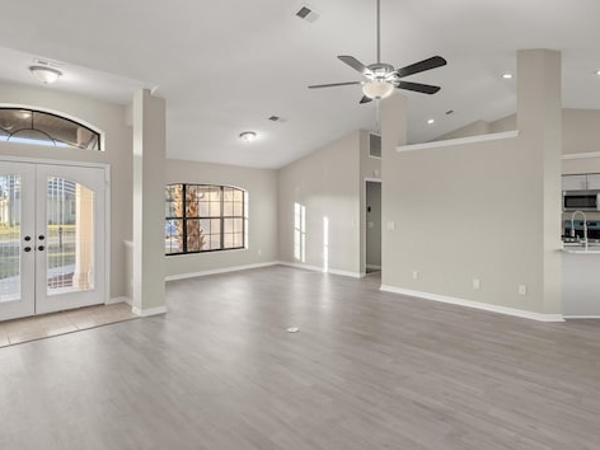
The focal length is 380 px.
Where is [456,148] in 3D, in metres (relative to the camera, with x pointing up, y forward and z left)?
(1.17, 5.65, -2.39)

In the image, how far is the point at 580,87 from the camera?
226 inches

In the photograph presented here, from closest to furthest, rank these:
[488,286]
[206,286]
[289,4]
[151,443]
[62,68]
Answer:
[151,443], [289,4], [62,68], [488,286], [206,286]

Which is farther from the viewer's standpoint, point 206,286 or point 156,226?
point 206,286

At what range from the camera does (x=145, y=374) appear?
3478mm

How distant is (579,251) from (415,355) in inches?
114

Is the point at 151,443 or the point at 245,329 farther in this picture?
the point at 245,329

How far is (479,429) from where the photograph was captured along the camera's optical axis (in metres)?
2.54

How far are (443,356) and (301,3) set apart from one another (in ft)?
12.4

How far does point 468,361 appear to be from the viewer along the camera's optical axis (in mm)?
3627

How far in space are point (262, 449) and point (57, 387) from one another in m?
1.97

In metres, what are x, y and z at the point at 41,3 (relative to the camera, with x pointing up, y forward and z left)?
(1.88, 3.21, 2.19)

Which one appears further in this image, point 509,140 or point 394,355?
point 509,140

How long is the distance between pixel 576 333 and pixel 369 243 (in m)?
5.25

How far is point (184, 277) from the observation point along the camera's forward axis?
8.00 meters

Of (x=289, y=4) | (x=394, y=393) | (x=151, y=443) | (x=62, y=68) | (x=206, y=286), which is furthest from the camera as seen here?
(x=206, y=286)

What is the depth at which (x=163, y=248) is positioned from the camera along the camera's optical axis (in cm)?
548

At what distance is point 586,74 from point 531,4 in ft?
8.04

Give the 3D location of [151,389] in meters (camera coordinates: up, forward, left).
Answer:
(-1.32, 3.18, 1.19)

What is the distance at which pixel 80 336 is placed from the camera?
4.50 metres

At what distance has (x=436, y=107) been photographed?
7.14 metres

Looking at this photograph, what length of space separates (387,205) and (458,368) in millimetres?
3557

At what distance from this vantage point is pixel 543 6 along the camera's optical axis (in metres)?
3.52
